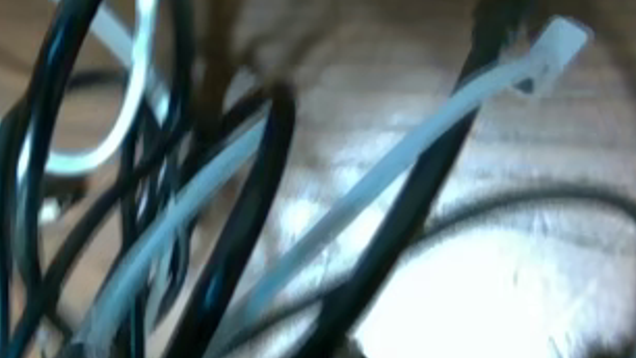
The camera is separated from point <352, 28> by 0.145m.
In camera coordinates, point <443, 342> has a depth of 0.163m.
Point <589, 323> lies at roughly 0.153m from the camera.
